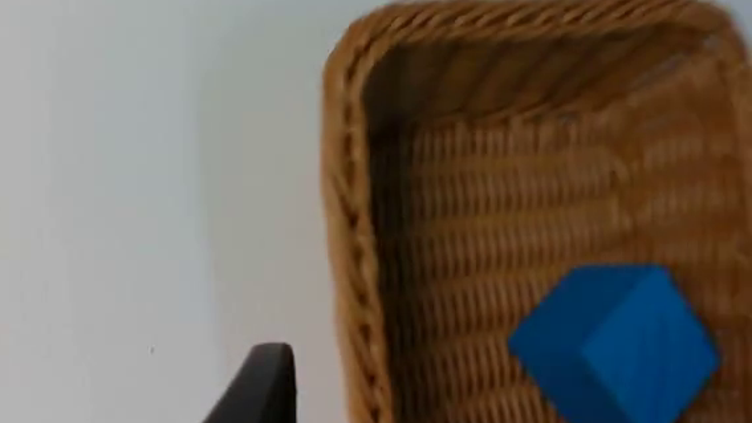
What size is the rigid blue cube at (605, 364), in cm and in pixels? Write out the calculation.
True size ~ 7.3 cm
Endpoints: (559, 411), (678, 292)
Size in the image = sqrt((678 - 559)**2 + (411 - 292)**2) = 168 px
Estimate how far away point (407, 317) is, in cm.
34.5
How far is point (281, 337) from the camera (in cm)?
33.5
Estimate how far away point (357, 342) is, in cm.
27.8
